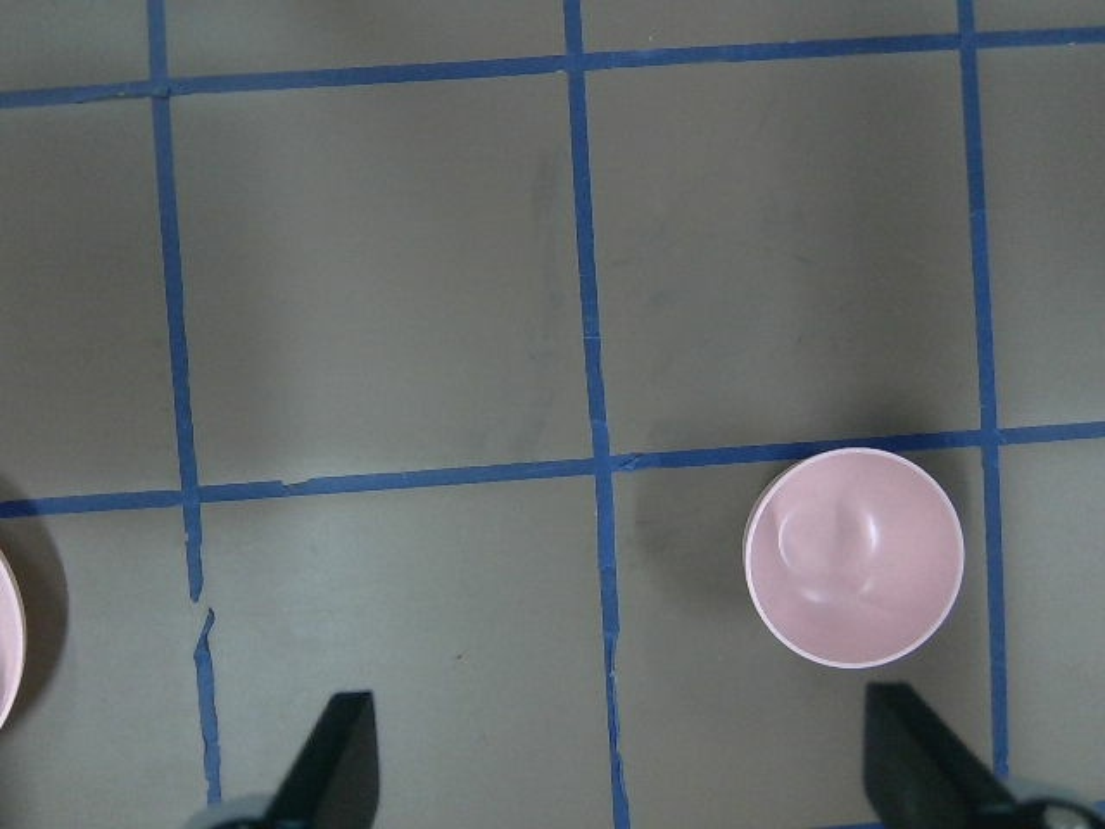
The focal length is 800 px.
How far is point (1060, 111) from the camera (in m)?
0.472
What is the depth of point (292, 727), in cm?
47.5
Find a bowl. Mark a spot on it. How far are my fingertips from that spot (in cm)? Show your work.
Where the fingertips would meet: pixel (615, 705), depth ≈ 16.0 cm
Bowl: pixel (853, 536), depth ≈ 47.6 cm
Forward = object depth − fingertip depth = 47.6 − 16.0 = 31.6 cm
Right of the fingertips ≈ 16.5 cm
Down from the fingertips ≈ 1.3 cm
Total distance = √(forward² + right² + down²) = √(31.6² + 16.5² + 1.3²) = 35.7 cm
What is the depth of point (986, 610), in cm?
48.7
